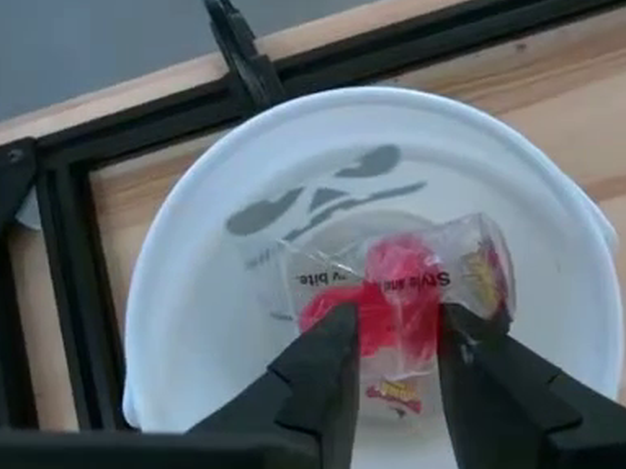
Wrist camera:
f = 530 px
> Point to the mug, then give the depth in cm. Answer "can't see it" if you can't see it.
can't see it
> How far are the white basket at (546,234) and point (97,40) from each other in cm? Roughly is fine. Tell me briefly. Answer "can't see it" if you can't see it.
~136 cm
